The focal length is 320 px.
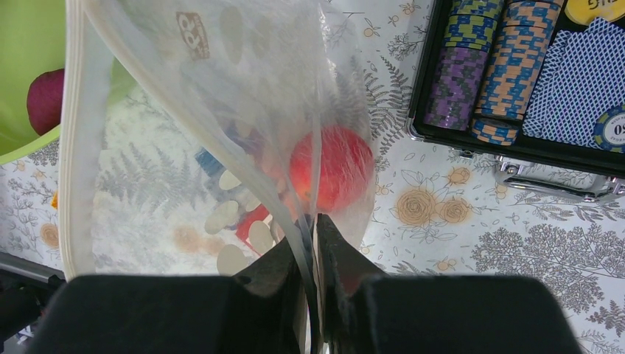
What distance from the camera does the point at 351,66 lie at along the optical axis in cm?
32.3

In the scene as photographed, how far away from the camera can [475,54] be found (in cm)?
26.0

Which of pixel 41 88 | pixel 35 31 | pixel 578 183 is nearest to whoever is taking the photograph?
pixel 578 183

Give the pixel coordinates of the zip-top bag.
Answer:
[184, 133]

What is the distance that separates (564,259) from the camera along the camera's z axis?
1.103ft

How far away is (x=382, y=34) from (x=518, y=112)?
143mm

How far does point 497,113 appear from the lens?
0.270 metres

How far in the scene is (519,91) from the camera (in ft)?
0.855

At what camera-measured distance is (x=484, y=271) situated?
1.165 feet

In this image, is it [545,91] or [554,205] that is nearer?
[545,91]

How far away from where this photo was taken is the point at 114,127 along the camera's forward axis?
39.0cm

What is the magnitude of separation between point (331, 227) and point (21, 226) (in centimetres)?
55.3

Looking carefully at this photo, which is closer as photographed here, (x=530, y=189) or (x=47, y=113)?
(x=530, y=189)

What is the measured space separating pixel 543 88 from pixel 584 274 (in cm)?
21.1

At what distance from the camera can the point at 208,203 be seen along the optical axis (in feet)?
1.295

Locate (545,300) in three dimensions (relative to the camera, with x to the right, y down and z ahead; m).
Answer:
(0.023, 0.012, 0.032)

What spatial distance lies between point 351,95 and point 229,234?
224mm

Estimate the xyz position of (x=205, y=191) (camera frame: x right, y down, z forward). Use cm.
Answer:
(-13.4, 1.3, 39.1)
